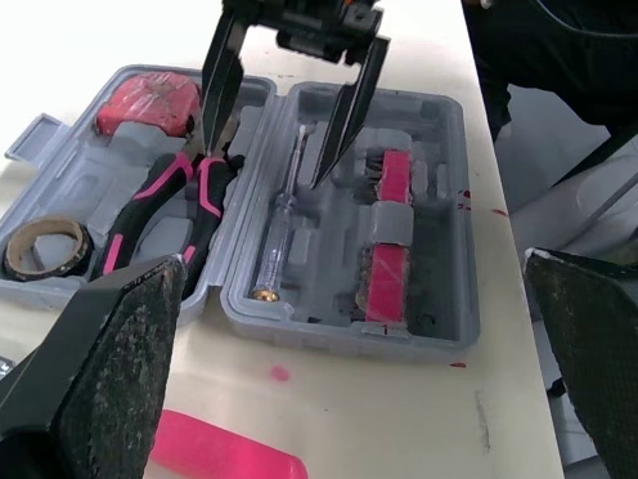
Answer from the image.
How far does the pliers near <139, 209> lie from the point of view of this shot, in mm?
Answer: roughly 260 millimeters
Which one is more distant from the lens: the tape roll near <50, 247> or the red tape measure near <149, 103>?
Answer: the red tape measure
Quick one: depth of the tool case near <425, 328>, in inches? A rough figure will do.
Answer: roughly 9 inches
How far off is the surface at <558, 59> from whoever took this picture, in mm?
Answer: roughly 845 millimeters
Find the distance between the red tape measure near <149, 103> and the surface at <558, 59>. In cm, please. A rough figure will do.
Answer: roughly 77 centimeters
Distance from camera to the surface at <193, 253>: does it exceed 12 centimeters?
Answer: yes
